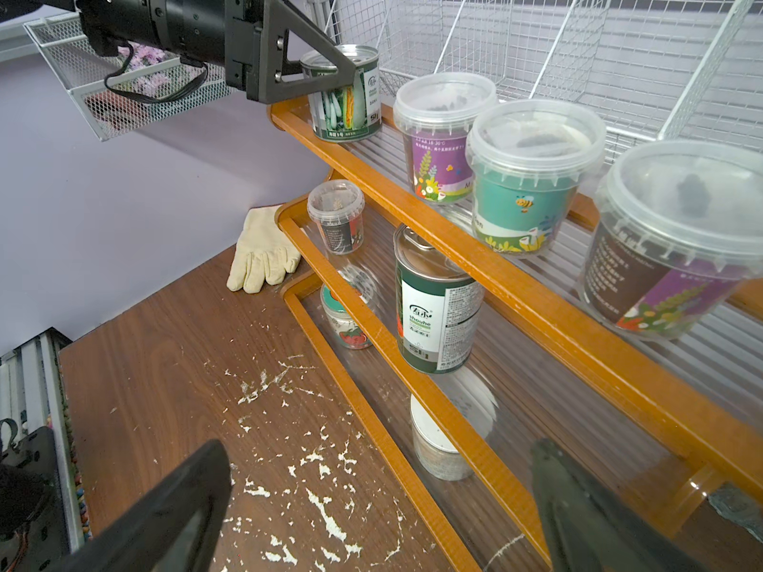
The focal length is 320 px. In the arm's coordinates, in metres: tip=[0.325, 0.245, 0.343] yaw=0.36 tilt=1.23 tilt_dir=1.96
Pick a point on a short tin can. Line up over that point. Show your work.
Short tin can: at (438, 294)
Going straight down, the gripper lands at: (409, 567)
Error right in the picture: about 0.035 m
Error up in the picture: about 0.117 m
Picture right, in the arm's axes = (cos(yaw), sin(yaw)) = (cos(0.36), sin(0.36)) = (0.936, 0.352)
Picture up, in the arm's axes = (-sin(yaw), cos(yaw)) = (-0.352, 0.936)
Move = error right * picture right + error up * picture up = 0.035 * (0.936, 0.352) + 0.117 * (-0.352, 0.936) = (-0.008, 0.122) m
Goal = tip + move = (0.325, 0.245) + (-0.008, 0.122) = (0.317, 0.367) m
Length of the move = sqrt((-0.008)^2 + 0.122^2) = 0.122 m
Lined up to begin with (within 0.02 m)? 0.122 >= 0.02, so no
